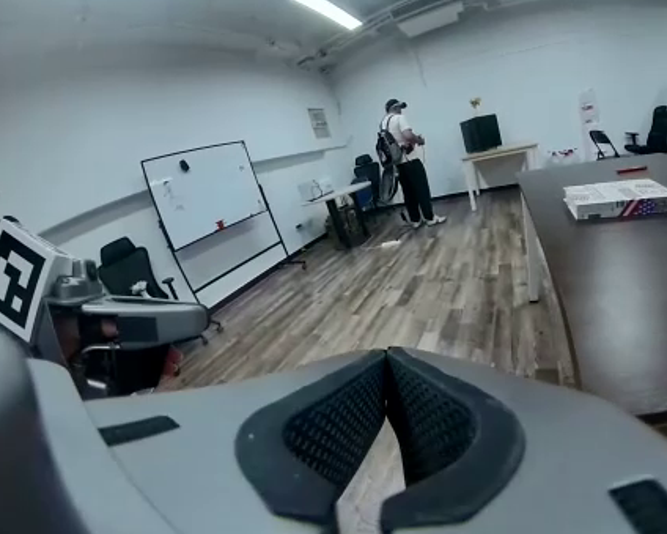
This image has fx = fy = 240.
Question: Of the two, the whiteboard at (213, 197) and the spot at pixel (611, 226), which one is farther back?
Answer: The whiteboard at (213, 197), it's more distant.

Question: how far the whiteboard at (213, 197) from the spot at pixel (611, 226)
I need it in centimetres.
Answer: About 300.7 cm, straight-line.

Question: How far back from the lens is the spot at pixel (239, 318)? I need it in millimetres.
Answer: It's about 2428 mm away.

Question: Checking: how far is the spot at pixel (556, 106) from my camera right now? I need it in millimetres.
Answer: Roughly 1948 mm.

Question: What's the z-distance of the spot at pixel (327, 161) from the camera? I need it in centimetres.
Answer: It's roughly 409.2 cm from the lens.

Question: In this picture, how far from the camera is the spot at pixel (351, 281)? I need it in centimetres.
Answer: Approximately 228.5 cm.

